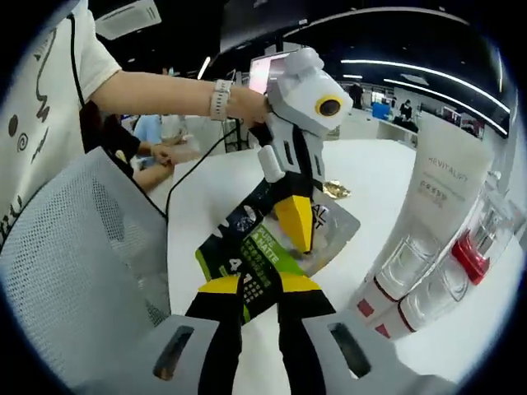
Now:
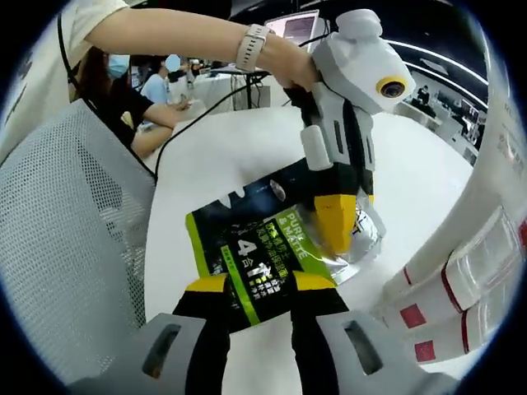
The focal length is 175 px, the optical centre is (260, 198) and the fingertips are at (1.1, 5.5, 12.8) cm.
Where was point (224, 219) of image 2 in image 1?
[218, 246]
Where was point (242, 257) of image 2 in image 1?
[233, 272]
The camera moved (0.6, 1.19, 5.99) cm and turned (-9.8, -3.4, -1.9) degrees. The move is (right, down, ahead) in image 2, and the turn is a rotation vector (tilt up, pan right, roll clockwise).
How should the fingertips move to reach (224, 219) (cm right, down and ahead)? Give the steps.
In image 1: (218, 246)
Lens distortion: small
Corrected for the turn = (218, 246) rotated by (9.8, 3.4, 1.9) degrees = (229, 213)
Disparity in y = 213 − 219 = -6 px, too small to triangulate
Estimated depth ≈ 16.0 cm
Right of the camera = (x − centre x) × depth / focal length = (224 − 260) × 16.0 / 175 = -3.3 cm
Down from the camera = (y − centre y) × depth / focal length = (219 − 198) × 16.0 / 175 = 1.9 cm
Offset = (right, down, depth) − fingertips = (-3.3, 1.9, 16.0) − (1.1, 5.5, 12.8) = (-4.4, -3.6, 3.2) cm
Between the fingers? no
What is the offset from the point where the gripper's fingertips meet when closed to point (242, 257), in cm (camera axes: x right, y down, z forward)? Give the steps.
In image 1: (233, 272)
Lens distortion: too large to triangulate
Estimated depth ≈ 13.4 cm
Right of the camera ≈ -1.5 cm
Down from the camera ≈ 4.7 cm
Offset = (right, down, depth) − fingertips = (-1.5, 4.7, 13.4) − (1.1, 5.5, 12.8) = (-2.6, -0.8, 0.6) cm
Between the fingers? maybe
